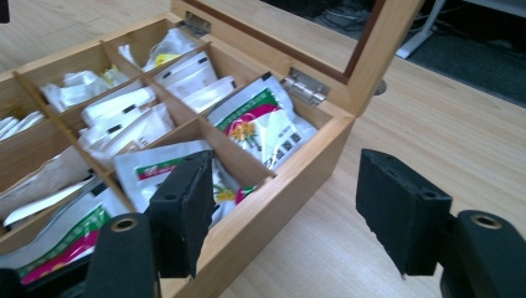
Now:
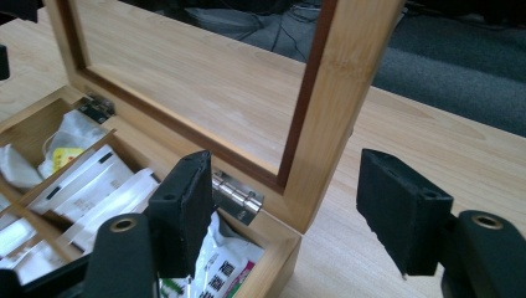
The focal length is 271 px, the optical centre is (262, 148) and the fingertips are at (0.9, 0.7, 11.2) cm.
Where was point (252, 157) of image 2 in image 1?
[325, 60]
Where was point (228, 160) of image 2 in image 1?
[306, 62]
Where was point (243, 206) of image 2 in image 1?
[311, 97]
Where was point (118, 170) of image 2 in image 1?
[209, 73]
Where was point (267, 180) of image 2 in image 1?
[336, 74]
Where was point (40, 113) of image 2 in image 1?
[150, 27]
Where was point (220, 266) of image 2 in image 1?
[291, 135]
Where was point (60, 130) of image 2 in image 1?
[164, 41]
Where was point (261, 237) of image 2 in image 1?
[324, 114]
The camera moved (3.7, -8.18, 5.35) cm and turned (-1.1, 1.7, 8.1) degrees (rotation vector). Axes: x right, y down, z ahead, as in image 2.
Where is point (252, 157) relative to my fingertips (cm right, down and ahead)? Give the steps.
Match in image 1: (325, 60)
Lens distortion: small
Without the rotation = (325, 60) rotated by (1.1, -1.7, -8.1) degrees = (304, 47)
Disparity in y = 47 - 157 = -110 px
Pixels from centre = 47 - 148 = -101 px
Depth = (focal length × move down - pixels from centre × move ahead) / disparity = (271 × (-8.18) - (-101) × 5.35) / (-110) = (-2216.78 - (-540.35)) / (-110) = -1676.43 / (-110) = 15.2 cm
Right of the camera = (x - centre x) × depth / focal length = (252 - 262) × 15.2 / 271 = -0.6 cm
Down from the camera = (y - centre y) × depth / focal length = (157 - 148) × 15.2 / 271 = 0.5 cm
Offset = (right, down, depth) - fingertips = (-0.6, 0.5, 15.2) - (0.9, 0.7, 11.2) = (-1.5, -0.2, 4.0) cm
Is that point where the fingertips would close? no
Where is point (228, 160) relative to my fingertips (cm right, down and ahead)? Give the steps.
Match in image 1: (306, 62)
Lens distortion: small
Without the rotation = (306, 62) rotated by (1.1, -1.7, -8.1) degrees = (285, 52)
Disparity in y = 52 - 160 = -108 px
Pixels from centre = 52 - 148 = -96 px
Depth = (focal length × move down - pixels from centre × move ahead) / disparity = (271 × (-8.18) - (-96) × 5.35) / (-108) = (-2216.78 - (-513.6)) / (-108) = -1703.18 / (-108) = 15.8 cm
Right of the camera = (x - centre x) × depth / focal length = (228 - 262) × 15.8 / 271 = -2.0 cm
Down from the camera = (y - centre y) × depth / focal length = (160 - 148) × 15.8 / 271 = 0.7 cm
Offset = (right, down, depth) - fingertips = (-2.0, 0.7, 15.8) - (0.9, 0.7, 11.2) = (-2.9, 0.0, 4.6) cm
Is that point where the fingertips would close? no
